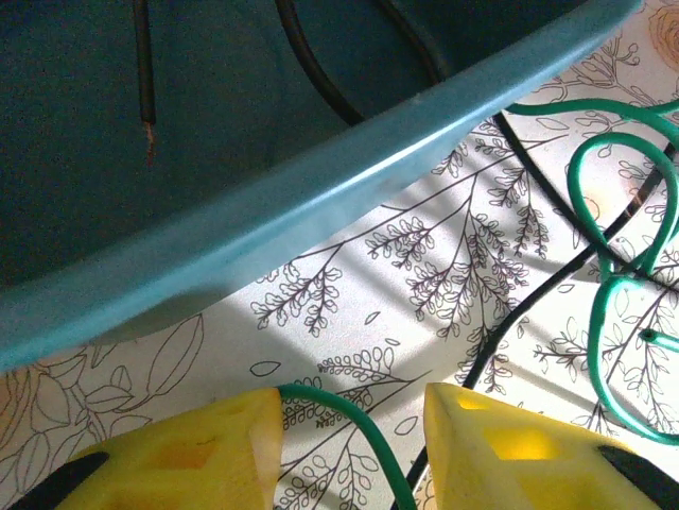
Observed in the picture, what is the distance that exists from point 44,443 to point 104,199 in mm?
56

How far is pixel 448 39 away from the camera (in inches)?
4.90

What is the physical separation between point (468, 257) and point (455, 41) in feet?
0.213

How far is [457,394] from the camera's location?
3.28 inches

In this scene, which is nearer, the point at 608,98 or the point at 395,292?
the point at 395,292

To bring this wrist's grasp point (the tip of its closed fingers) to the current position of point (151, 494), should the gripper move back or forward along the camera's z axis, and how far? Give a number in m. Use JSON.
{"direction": "back", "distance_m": 0.034}

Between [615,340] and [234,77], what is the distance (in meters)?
0.132

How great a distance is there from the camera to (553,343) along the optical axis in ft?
0.368

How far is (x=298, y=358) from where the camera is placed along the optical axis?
100 mm

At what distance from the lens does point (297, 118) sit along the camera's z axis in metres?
0.118

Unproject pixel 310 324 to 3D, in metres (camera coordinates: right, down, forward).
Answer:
(-0.008, 0.017, 0.103)

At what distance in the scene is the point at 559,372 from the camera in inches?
4.33

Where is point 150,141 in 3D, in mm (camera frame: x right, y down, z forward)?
(-46, -27, 97)

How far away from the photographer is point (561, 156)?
0.132 meters

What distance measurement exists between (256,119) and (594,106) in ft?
0.376

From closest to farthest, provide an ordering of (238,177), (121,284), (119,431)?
1. (121,284)
2. (119,431)
3. (238,177)

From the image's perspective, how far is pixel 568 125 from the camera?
0.447 ft

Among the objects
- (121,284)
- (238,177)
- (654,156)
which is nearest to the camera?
(121,284)

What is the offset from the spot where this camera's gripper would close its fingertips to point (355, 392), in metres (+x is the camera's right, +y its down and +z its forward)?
(0.001, -0.001, 0.006)

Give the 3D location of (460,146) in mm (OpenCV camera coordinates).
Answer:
(36, -34, 127)

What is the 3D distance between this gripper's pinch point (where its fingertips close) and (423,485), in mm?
26

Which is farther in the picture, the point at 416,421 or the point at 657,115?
the point at 657,115

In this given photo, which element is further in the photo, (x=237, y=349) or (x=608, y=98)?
(x=608, y=98)

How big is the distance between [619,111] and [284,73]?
0.377ft

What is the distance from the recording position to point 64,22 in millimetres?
114

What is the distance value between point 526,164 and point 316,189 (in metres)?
0.107

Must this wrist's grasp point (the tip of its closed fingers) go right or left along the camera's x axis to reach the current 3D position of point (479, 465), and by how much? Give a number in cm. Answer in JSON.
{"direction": "right", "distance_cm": 1.8}
